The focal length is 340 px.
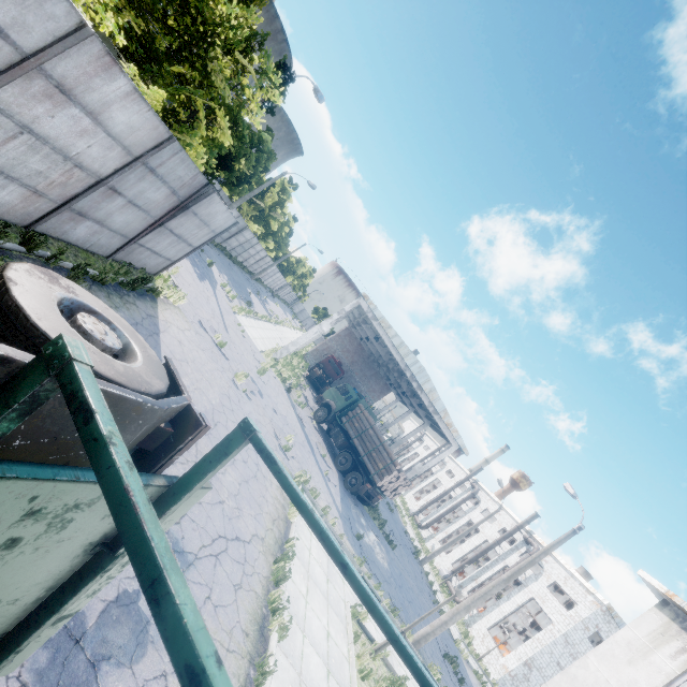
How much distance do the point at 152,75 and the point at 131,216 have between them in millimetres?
5035

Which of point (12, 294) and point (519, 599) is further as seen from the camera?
point (519, 599)

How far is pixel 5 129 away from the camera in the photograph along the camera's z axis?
17.8 ft

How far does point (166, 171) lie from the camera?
868cm

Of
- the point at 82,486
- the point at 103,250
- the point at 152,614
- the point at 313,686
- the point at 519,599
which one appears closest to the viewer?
the point at 152,614

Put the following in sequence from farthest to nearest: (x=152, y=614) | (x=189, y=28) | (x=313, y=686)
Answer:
(x=189, y=28)
(x=313, y=686)
(x=152, y=614)

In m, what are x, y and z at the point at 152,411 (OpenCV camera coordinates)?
(-1.23, 0.44, 2.22)

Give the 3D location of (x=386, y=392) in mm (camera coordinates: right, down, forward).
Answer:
(5873, 6598, 46406)

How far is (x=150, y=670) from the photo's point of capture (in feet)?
14.1

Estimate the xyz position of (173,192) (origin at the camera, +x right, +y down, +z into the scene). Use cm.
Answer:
(-473, -420, 955)

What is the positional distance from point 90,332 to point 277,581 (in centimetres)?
787

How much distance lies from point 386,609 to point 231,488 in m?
10.0

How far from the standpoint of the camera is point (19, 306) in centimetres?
189

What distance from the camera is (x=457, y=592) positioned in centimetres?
995

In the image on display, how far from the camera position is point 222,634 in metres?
5.67

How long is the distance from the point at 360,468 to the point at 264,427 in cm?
972

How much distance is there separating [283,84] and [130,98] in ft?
22.8

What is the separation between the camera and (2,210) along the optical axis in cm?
668

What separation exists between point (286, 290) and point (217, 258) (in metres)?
48.8

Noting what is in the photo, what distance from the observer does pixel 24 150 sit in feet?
19.3

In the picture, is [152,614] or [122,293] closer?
[152,614]

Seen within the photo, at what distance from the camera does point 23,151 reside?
19.3ft
